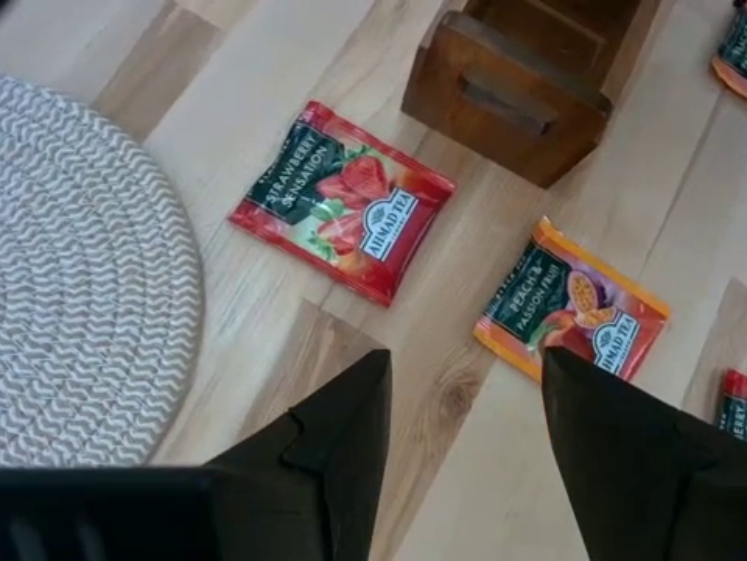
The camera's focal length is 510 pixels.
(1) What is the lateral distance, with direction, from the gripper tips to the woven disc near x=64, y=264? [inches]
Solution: left by 5.7 inches
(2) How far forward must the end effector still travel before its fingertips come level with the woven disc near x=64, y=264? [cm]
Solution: 8.2 centimetres
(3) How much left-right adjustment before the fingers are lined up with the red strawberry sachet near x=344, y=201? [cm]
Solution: left by 4.5 centimetres
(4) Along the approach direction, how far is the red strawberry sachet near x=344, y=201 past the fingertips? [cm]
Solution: 11.7 centimetres
